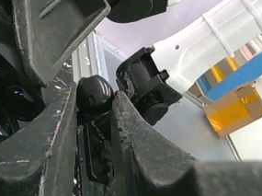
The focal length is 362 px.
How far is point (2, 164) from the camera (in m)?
0.074
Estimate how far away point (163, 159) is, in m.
0.077
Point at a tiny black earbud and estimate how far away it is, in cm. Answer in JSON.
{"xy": [94, 94], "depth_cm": 14.1}
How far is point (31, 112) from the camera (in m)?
0.157
